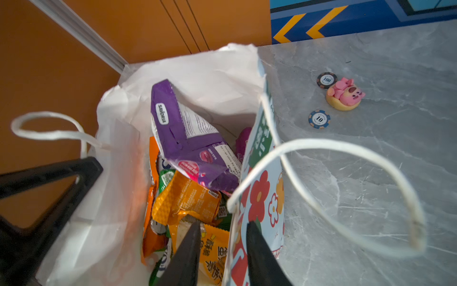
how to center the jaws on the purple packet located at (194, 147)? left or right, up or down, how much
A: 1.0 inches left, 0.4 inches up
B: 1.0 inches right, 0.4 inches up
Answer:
A
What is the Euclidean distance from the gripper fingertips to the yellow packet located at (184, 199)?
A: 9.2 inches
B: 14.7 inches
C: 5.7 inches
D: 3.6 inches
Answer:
D
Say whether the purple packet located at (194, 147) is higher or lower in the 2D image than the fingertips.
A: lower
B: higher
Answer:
B
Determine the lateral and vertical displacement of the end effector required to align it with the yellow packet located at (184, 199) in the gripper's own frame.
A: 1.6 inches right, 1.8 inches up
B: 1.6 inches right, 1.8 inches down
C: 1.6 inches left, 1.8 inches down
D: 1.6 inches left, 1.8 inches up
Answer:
C
